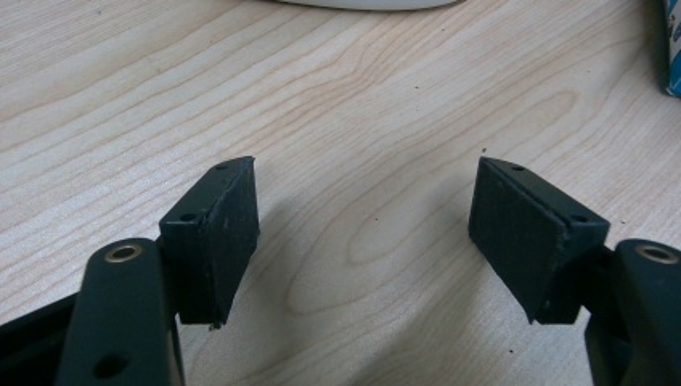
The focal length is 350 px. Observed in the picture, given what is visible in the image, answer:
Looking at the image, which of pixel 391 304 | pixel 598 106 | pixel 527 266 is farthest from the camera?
pixel 598 106

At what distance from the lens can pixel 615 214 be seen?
10.6cm

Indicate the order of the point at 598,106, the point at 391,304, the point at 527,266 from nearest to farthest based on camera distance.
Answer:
the point at 527,266 → the point at 391,304 → the point at 598,106

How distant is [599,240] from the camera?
0.206 feet

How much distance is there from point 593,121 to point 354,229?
9.4cm

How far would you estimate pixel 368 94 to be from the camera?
0.417 ft

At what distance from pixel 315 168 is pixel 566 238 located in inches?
2.85

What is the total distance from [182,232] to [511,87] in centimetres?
12.2

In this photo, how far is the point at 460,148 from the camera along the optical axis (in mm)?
117

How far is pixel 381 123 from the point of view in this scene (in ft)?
0.40

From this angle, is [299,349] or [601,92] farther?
[601,92]

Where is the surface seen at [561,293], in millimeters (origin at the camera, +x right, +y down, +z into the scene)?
(44, 20, 67)

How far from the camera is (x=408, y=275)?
0.10m

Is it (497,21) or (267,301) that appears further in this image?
(497,21)

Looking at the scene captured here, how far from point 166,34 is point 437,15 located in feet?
0.37

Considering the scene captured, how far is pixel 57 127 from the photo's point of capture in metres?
0.12

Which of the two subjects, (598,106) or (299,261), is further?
(598,106)

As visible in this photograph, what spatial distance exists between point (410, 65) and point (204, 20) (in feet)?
0.29

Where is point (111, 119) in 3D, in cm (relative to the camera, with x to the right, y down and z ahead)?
(-8.0, -2.6, 12.2)

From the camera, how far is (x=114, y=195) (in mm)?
109

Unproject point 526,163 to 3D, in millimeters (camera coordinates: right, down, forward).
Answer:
(62, -10, 114)

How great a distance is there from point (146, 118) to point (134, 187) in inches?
1.08

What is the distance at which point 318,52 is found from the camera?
13.6 cm
